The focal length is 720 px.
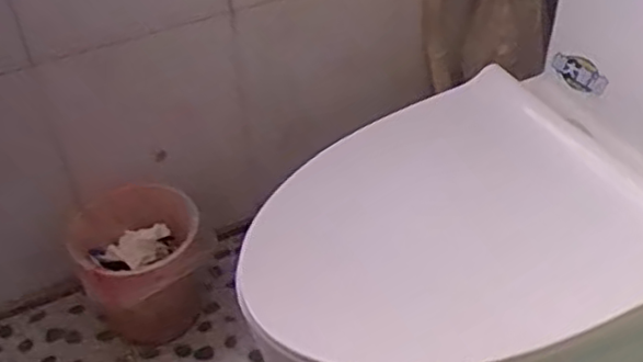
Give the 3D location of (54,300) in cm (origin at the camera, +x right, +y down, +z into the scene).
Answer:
(-47.6, 21.2, 127.7)

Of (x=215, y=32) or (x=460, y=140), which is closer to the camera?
(x=460, y=140)

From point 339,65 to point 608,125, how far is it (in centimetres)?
53.0

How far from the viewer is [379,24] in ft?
4.192

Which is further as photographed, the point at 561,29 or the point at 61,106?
the point at 61,106

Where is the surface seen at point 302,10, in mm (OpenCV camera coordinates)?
(-31, -285, 1207)

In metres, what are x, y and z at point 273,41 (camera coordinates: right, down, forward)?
(-0.082, -0.238, 1.229)

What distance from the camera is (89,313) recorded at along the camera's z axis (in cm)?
127.3

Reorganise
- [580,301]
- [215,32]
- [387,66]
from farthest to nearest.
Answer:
[387,66] → [215,32] → [580,301]

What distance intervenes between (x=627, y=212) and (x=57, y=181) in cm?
88.1

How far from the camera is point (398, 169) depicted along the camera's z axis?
929mm

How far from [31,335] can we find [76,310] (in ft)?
0.273

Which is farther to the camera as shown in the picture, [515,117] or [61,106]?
[61,106]

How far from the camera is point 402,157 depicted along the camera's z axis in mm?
926

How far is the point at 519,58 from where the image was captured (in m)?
1.233

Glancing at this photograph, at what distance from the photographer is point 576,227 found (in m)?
0.925

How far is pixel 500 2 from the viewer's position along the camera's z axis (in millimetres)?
1172

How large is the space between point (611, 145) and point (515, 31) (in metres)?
0.350

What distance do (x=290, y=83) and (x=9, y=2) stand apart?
1.574 feet

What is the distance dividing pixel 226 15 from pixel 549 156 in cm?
54.4

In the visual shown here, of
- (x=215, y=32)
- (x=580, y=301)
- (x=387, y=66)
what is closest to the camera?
(x=580, y=301)

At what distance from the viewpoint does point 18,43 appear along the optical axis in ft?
3.594

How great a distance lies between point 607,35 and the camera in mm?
879
